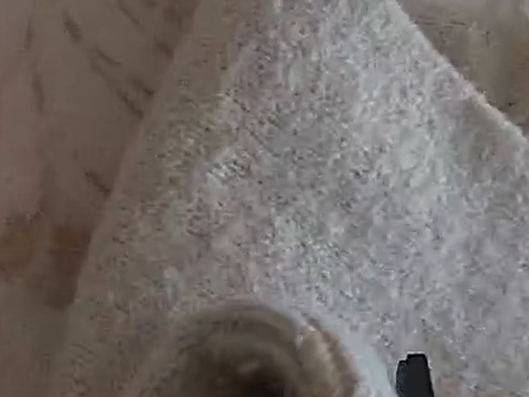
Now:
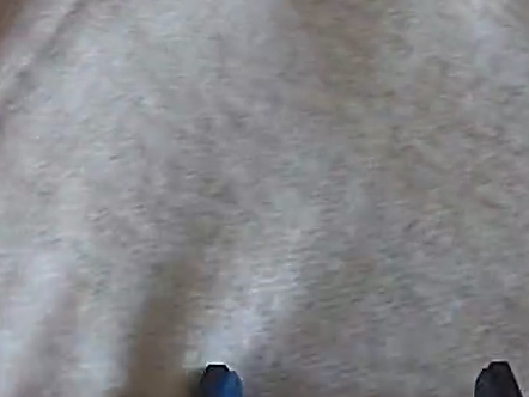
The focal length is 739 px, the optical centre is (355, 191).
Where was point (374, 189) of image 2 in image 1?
out of view
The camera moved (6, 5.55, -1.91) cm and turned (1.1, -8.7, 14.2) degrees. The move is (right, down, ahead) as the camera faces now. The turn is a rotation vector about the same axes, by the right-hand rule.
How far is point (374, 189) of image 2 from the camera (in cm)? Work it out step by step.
Match in image 1: out of view, so can't triangulate
Depth ~ 14.5 cm
